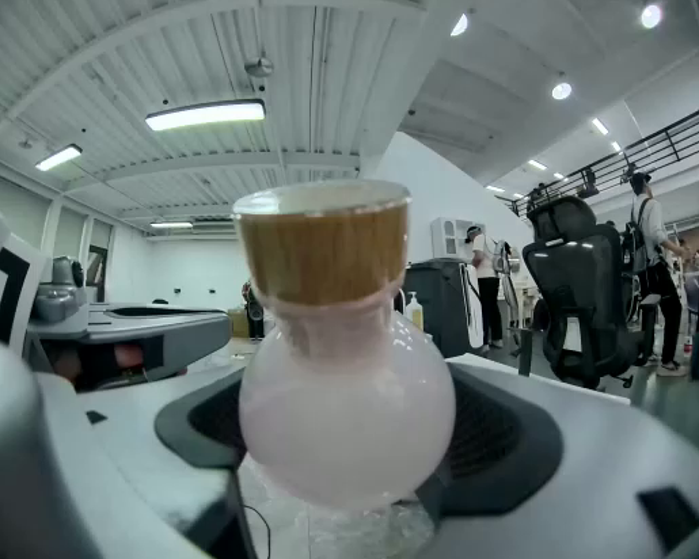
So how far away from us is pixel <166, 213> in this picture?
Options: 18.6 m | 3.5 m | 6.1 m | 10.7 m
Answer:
3.5 m
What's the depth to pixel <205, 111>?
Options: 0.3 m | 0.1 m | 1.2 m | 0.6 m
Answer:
1.2 m
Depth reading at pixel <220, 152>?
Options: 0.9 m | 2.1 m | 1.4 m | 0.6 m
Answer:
2.1 m
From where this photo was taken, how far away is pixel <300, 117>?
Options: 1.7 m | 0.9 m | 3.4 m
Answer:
1.7 m
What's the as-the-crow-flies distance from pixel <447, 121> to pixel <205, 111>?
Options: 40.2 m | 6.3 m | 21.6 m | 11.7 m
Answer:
6.3 m
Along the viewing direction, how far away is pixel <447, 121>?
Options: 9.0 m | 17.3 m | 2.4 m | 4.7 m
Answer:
4.7 m
